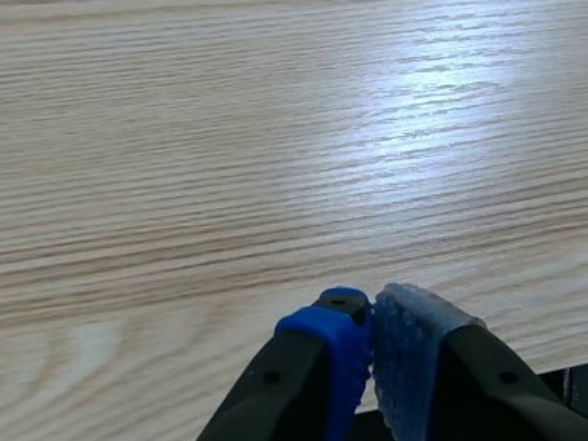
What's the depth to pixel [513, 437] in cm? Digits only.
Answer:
7.8
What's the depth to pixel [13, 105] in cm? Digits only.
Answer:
17.2
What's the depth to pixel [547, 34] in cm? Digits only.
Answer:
19.5
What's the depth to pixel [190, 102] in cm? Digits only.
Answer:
17.6
